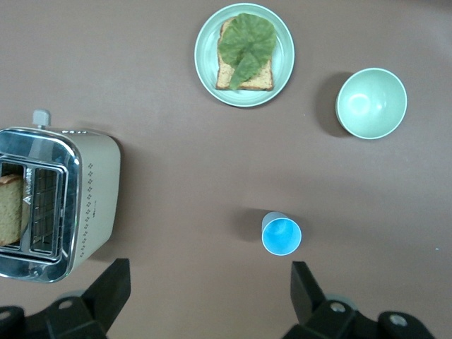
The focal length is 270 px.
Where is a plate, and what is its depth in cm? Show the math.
Pixel: (206, 59)
Edge pixels: (208, 91), (280, 19)
Size in pixels = √((280 − 208)² + (91 − 19)²) = 102 px
True size ≈ 20.0 cm
Depth = focal length × true size ÷ size in pixels = 270 × 20.0 ÷ 102 = 52.9 cm
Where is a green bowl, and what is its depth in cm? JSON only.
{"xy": [371, 102], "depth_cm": 56.5}
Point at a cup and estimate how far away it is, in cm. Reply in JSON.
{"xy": [281, 233], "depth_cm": 59.7}
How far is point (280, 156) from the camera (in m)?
0.596
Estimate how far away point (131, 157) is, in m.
0.599
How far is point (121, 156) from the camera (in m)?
0.598
